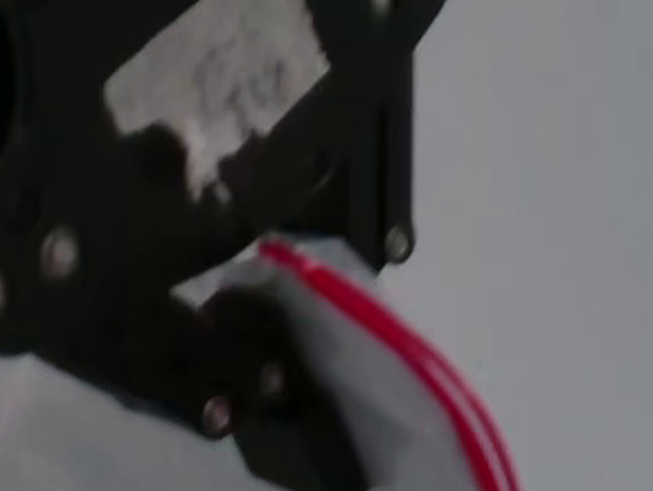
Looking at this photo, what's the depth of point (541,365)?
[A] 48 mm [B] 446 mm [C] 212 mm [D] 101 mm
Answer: B
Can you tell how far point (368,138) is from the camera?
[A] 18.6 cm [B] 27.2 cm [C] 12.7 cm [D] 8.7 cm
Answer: A
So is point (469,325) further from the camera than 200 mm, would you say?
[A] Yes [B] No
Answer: A
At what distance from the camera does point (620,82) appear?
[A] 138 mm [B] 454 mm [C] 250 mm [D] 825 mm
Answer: B
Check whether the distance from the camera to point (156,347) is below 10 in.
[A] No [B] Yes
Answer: B
